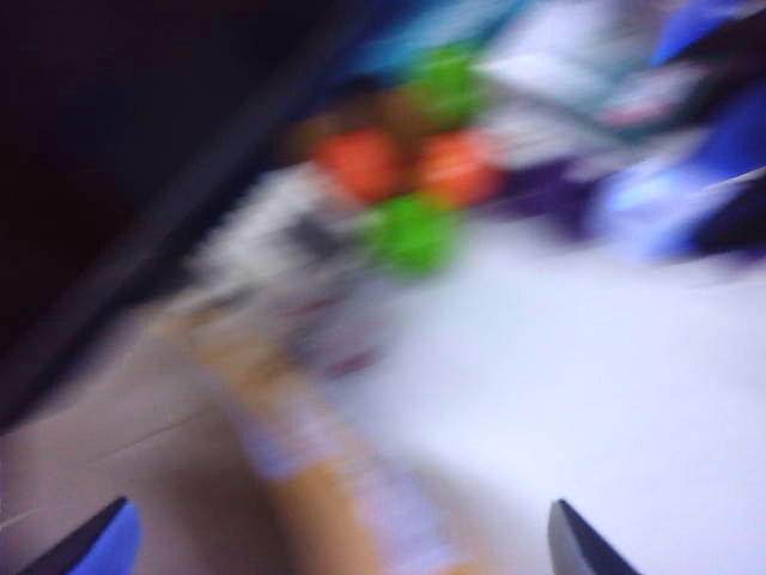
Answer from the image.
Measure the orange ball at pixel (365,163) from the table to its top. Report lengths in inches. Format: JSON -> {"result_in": 4.2}
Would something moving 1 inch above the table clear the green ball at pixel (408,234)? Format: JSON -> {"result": false}
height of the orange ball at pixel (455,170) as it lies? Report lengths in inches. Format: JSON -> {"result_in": 3.1}
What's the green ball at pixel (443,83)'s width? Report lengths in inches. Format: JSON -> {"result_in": 2.5}
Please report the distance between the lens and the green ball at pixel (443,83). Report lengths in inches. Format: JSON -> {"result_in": 19.8}
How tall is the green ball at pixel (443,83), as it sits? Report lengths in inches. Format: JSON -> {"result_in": 4.5}
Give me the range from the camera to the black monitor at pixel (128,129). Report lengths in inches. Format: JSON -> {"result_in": 15.0}
